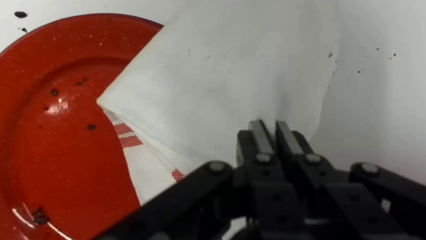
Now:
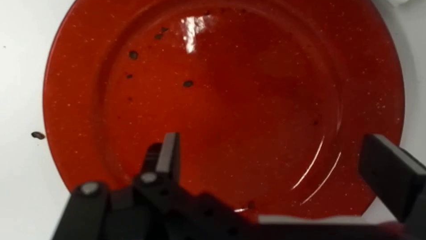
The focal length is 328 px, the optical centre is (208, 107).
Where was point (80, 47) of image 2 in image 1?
[10, 75]
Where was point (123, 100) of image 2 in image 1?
[34, 126]
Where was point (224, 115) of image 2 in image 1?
[114, 160]
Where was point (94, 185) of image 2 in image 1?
on the gripper
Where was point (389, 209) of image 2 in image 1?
on the gripper
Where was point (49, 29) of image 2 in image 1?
out of view
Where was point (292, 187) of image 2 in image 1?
hidden
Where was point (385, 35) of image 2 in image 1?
hidden
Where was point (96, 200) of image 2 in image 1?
on the gripper
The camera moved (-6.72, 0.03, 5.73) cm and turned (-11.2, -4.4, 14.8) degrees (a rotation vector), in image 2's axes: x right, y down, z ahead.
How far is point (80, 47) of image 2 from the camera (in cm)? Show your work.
Match in image 1: (10, 75)
Lens distortion: small
With the camera's turn undone = (10, 75) rotated by (11.2, 4.4, -14.8) degrees = (29, 60)
Parallax in x = 29 - 80 = -51 px
Pixels from centre = 29 - 208 = -179 px
Depth = (focal length * move right - pixels from centre * move ahead) / parallax = (328 * (-6.72) - (-179) * 5.73) / (-51) = (-2204.16 - (-1025.67)) / (-51) = -1178.49 / (-51) = 23.1 cm
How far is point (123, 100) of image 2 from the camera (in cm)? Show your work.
Match in image 1: (34, 126)
Lens distortion: small
With the camera's turn undone = (34, 126) rotated by (11.2, 4.4, -14.8) degrees = (68, 102)
Parallax in x = 68 - 123 = -55 px
Pixels from centre = 68 - 208 = -140 px
Depth = (focal length * move right - pixels from centre * move ahead) / parallax = (328 * (-6.72) - (-140) * 5.73) / (-55) = (-2204.16 - (-802.2)) / (-55) = -1401.96 / (-55) = 25.5 cm
